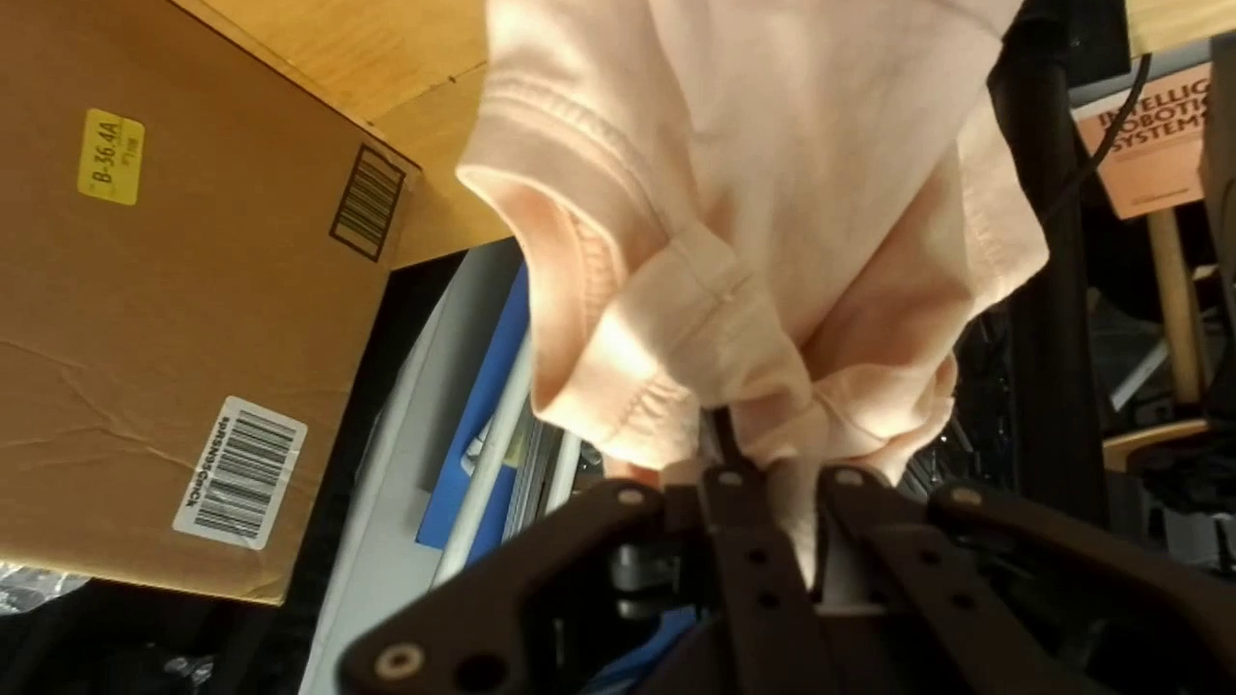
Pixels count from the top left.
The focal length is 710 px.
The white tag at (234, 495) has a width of 4.9 cm.
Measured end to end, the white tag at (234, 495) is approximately 7.6 cm.
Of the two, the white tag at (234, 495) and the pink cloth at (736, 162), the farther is the white tag.
